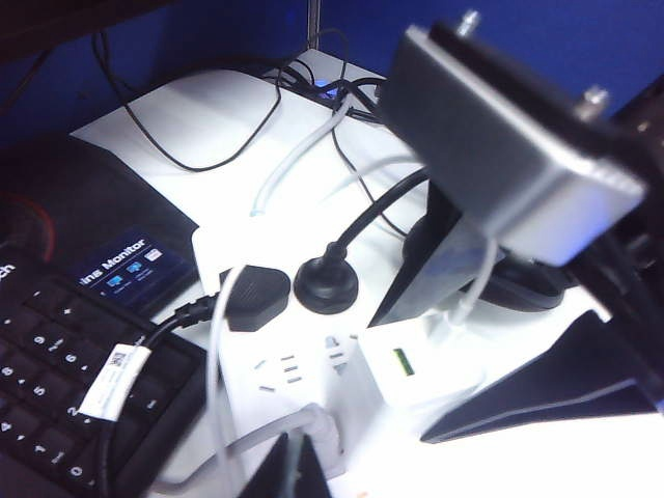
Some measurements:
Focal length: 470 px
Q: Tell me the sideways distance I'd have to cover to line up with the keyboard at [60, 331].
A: Left: 0.14 m.
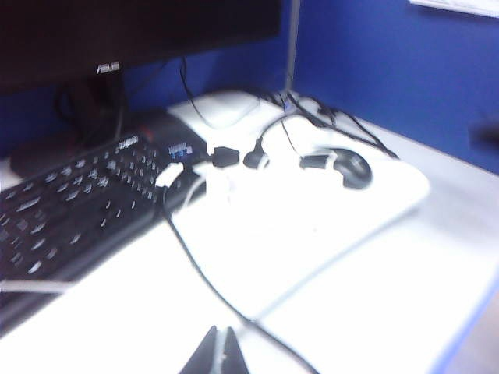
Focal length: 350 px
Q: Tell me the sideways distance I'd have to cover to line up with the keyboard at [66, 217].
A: Left: 0.20 m.
